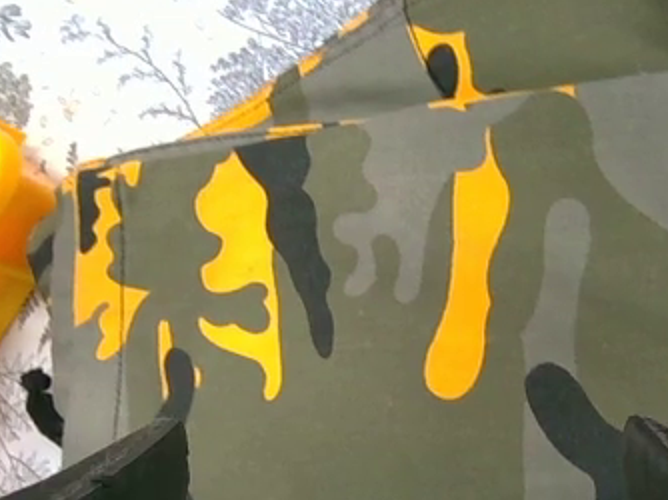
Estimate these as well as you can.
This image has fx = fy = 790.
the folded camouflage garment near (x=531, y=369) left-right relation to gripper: right
